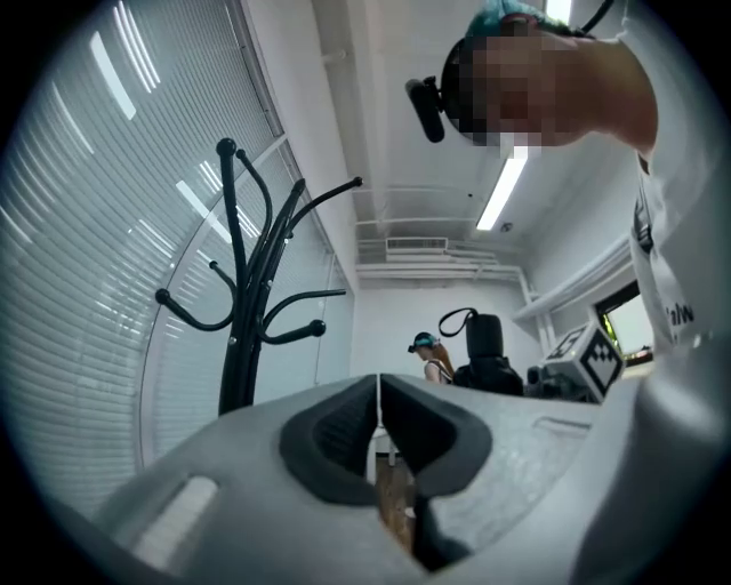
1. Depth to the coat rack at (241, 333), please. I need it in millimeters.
Around 230mm.
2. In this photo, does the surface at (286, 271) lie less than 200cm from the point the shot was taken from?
Yep.
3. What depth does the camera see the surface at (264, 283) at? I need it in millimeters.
Around 279mm.
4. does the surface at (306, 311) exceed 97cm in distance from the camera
Yep.
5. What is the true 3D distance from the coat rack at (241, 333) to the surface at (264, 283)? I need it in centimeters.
Around 9.4cm.
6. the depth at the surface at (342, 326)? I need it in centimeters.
Around 228.4cm.
